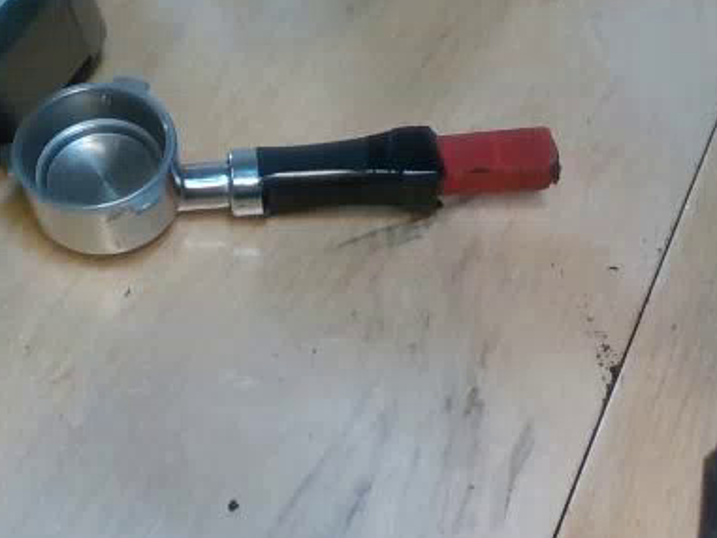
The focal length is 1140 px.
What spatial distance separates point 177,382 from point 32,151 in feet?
0.342

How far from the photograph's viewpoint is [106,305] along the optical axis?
1.369ft

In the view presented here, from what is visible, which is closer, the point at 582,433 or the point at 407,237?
the point at 582,433

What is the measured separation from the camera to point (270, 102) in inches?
19.08

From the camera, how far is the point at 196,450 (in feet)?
1.272

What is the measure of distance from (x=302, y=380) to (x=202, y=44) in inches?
6.84

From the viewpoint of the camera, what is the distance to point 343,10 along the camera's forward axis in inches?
20.54

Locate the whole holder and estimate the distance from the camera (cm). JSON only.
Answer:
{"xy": [260, 174], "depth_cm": 43.1}

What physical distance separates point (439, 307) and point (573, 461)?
7.5cm

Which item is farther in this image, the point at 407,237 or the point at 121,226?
the point at 407,237

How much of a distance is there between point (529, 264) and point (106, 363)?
168 mm

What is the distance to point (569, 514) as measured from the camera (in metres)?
0.391

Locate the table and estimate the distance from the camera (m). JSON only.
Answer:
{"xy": [335, 469], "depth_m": 0.390}

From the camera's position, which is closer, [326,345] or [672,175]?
[326,345]

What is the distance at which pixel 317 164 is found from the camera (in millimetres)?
433

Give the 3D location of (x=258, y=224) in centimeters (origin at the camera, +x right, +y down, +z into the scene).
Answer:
(-3.9, -1.7, 44.7)

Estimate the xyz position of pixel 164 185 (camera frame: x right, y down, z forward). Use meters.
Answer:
(-0.071, -0.031, 0.414)

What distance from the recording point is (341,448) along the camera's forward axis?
395mm

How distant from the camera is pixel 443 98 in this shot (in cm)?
49.7
